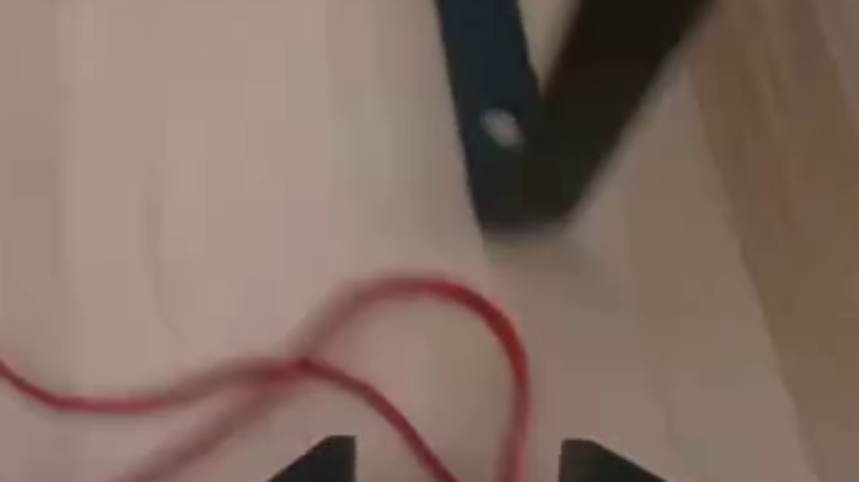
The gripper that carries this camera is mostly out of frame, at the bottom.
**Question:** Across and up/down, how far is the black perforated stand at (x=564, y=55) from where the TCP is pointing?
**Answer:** 0.7 cm right and 5.4 cm up should do it.

